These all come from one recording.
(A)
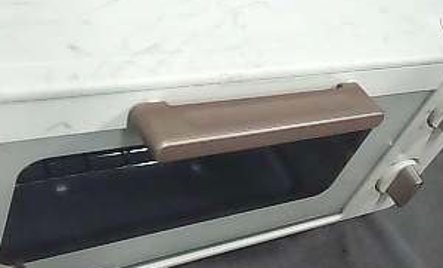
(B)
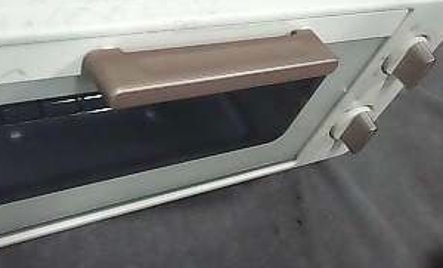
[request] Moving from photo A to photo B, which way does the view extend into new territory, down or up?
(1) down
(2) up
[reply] 1
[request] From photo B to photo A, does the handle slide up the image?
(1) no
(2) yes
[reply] 1
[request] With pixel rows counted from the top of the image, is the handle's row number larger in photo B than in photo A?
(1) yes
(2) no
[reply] 2
